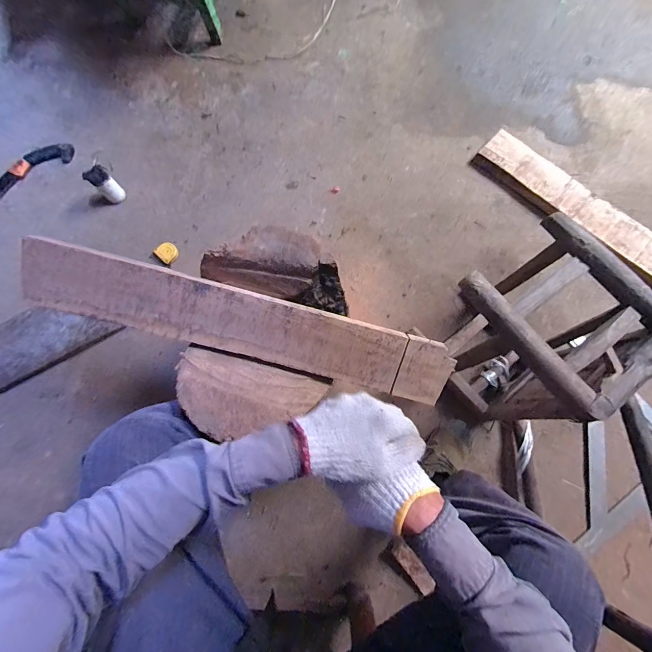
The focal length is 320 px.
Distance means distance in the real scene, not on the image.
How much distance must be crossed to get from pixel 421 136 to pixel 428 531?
112.3 cm

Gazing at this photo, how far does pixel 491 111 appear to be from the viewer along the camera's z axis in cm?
107.5

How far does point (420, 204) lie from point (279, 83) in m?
0.642

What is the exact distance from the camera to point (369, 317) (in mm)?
904

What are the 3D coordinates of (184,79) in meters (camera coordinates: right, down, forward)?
(-0.485, -0.844, 1.085)

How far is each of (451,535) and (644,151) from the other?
1420 millimetres

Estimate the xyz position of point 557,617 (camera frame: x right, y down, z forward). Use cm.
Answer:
(21.5, 27.0, 29.4)

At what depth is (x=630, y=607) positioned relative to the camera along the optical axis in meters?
0.725

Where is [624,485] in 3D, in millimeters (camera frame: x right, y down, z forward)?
(738, 394, 783)

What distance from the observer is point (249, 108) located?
106.2 cm

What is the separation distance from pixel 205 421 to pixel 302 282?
27.4 cm

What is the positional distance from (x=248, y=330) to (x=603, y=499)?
0.966 metres

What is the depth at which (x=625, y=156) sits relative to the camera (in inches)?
41.07

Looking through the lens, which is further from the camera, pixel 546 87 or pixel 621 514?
pixel 546 87

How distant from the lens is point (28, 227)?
972mm

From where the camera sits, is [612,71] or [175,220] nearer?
[175,220]

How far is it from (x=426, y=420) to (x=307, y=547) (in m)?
0.437

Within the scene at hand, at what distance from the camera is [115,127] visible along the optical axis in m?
1.053

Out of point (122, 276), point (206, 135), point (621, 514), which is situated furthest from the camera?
point (206, 135)

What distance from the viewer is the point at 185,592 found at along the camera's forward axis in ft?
1.220

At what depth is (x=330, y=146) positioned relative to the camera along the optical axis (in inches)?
40.73

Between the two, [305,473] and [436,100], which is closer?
[305,473]

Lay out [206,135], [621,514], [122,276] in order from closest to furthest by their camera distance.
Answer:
[122,276] < [621,514] < [206,135]
